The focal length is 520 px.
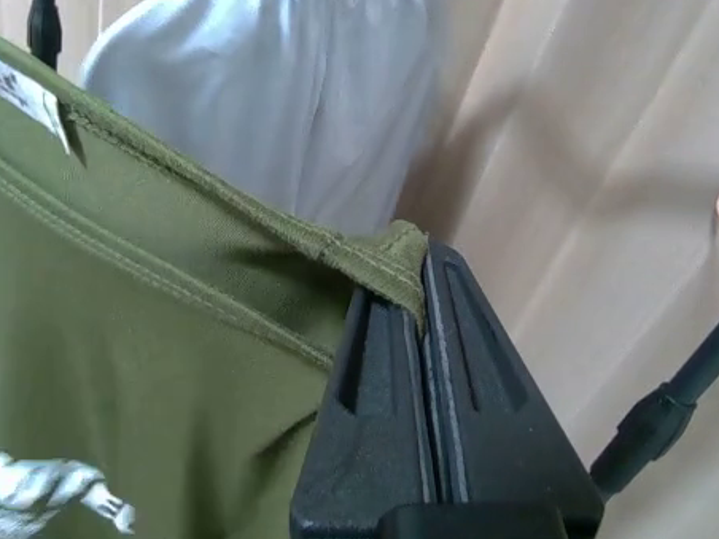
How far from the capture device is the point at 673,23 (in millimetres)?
453

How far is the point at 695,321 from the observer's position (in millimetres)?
542

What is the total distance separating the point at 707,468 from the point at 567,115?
17.68 inches

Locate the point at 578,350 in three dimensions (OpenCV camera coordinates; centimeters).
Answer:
(26.5, 9.8, 61.6)

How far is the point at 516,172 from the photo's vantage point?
1.898ft

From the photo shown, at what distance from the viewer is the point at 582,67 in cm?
50.5

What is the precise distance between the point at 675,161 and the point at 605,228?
0.10 meters

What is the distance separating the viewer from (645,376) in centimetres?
59.1

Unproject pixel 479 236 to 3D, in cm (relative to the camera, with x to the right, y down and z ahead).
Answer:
(14.8, -4.1, 63.1)

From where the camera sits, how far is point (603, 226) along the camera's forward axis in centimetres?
55.5

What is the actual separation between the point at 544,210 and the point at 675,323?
0.19 meters

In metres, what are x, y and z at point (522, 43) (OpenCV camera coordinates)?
(0.169, -0.234, 0.529)

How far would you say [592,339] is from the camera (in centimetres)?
60.1

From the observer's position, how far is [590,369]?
61.8cm

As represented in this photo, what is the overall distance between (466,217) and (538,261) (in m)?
0.10

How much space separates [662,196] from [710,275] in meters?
0.10

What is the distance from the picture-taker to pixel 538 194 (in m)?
0.57

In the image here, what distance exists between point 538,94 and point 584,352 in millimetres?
305
